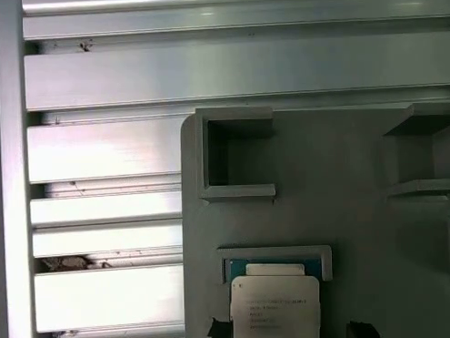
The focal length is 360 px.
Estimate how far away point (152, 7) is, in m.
0.200
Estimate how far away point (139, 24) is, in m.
0.199
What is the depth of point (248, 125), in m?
0.163
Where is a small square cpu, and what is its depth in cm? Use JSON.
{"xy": [275, 308], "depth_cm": 17.3}
